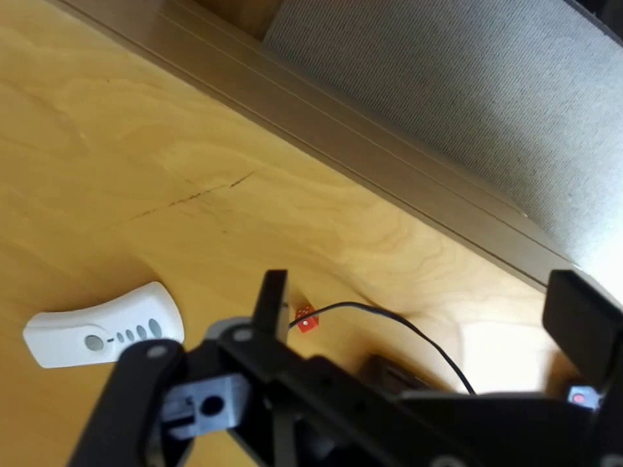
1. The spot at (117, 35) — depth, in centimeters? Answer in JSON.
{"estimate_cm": 35.8}
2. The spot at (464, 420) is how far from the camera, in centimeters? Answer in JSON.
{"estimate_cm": 8.8}
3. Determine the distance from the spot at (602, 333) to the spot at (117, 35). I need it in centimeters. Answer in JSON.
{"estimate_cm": 36.6}
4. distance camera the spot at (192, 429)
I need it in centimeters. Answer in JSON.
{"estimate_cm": 11.4}
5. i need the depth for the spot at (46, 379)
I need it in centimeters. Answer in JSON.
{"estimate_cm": 45.2}
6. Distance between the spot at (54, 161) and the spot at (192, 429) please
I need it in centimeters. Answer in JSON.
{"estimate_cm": 32.6}
